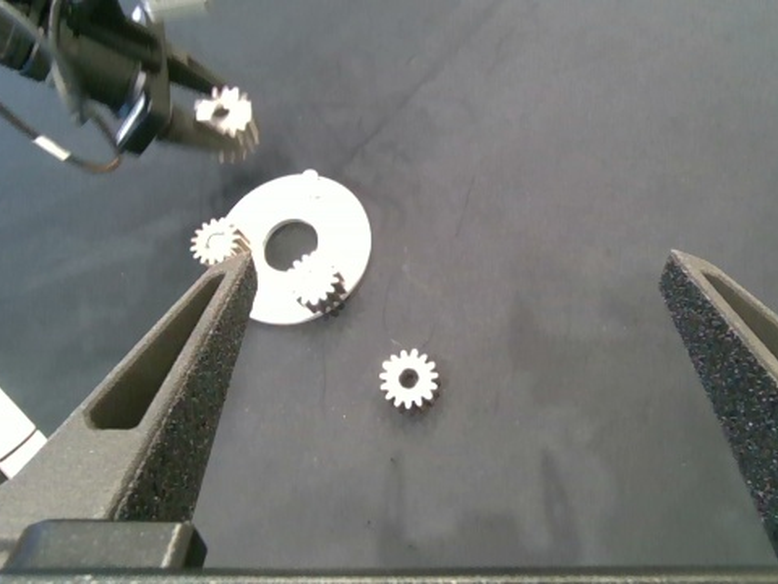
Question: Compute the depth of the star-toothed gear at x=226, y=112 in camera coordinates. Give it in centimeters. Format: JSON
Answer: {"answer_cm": 43.3}

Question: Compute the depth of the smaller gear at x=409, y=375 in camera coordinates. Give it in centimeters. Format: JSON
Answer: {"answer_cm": 38.6}

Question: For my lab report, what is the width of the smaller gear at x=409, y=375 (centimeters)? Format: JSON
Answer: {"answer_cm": 4.2}

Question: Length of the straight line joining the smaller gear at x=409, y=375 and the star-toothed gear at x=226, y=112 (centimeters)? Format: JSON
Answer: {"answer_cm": 26.3}

